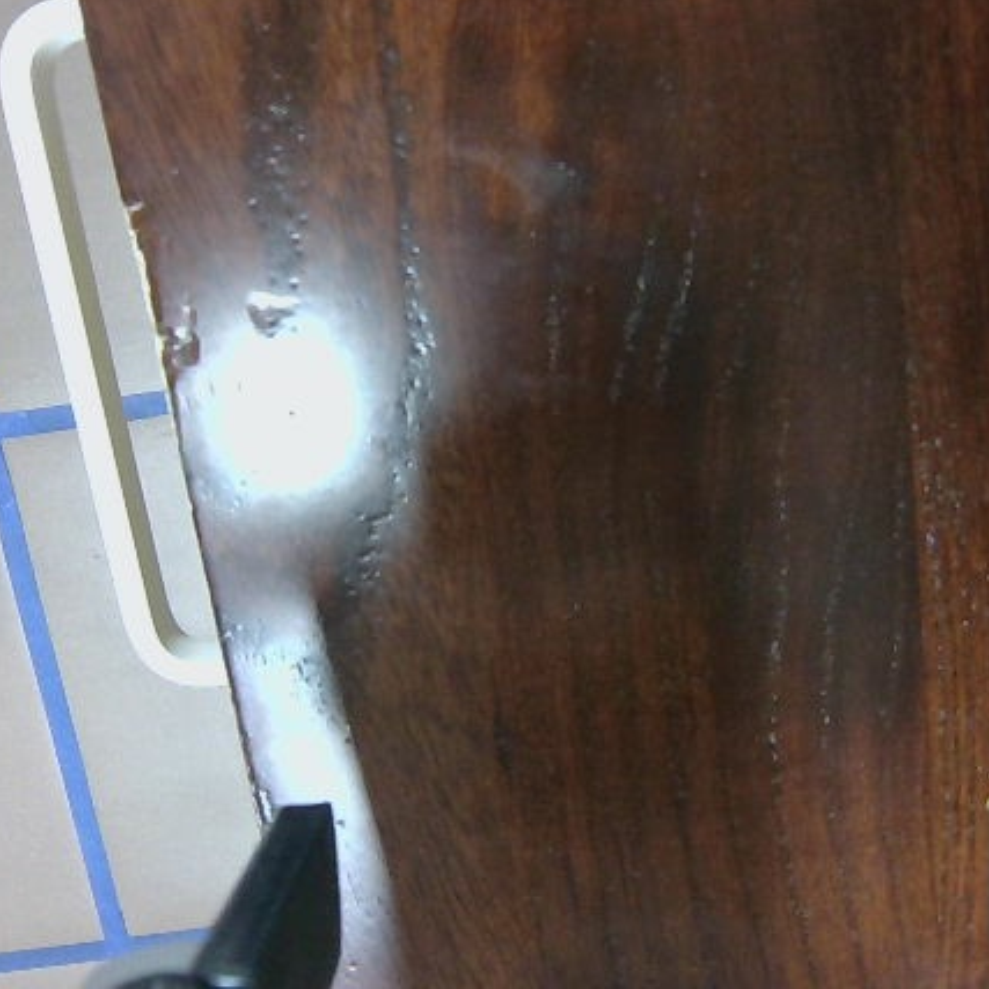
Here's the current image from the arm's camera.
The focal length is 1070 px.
horizontal and vertical gripper correction for the handle at (49,26): left: 13.0 centimeters and up: 13.9 centimeters
the handle at (49,26) range from camera: 23.9 centimeters
